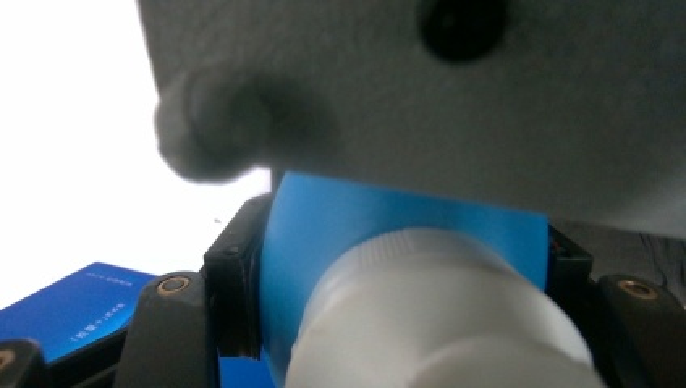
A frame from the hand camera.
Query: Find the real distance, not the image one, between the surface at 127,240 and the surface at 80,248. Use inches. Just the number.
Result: 2.2
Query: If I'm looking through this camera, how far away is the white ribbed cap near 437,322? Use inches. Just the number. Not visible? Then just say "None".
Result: 2.1
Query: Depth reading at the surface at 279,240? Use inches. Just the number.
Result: 3.5
